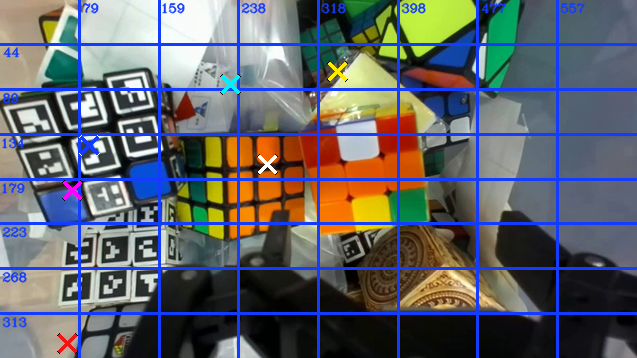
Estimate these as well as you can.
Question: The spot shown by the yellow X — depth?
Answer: 241 millimetres.

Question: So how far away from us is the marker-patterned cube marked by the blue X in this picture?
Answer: 154 millimetres.

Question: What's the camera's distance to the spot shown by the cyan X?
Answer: 231 millimetres.

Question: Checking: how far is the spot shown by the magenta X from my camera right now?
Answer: 156 millimetres.

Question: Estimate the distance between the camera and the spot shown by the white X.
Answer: 203 millimetres.

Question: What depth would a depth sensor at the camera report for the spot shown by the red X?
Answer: 389 millimetres.

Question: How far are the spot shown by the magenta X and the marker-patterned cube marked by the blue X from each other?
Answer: 20 millimetres.

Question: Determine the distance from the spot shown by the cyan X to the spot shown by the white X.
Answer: 62 millimetres.

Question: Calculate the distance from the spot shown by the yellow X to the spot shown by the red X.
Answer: 382 millimetres.

